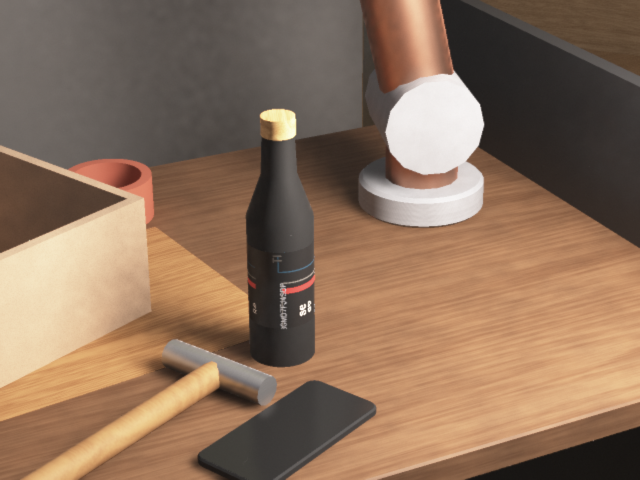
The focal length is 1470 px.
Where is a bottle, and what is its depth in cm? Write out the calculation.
Position in the image: (280, 252)
Edge pixels: (278, 109), (282, 366)
Apparent span = sqrt((282 - 278)^2 + (366 - 109)^2) = 257 px
True span: about 23.5 cm
Distance = focal length * true span / apparent span = 1470 * 23.5 / 257 = 134.4 cm
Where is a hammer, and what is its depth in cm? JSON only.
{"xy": [161, 408], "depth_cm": 122.6}
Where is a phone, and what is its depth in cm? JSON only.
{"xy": [287, 433], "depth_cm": 121.5}
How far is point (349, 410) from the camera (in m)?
1.246
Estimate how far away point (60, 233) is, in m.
1.305
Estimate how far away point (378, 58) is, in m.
1.554
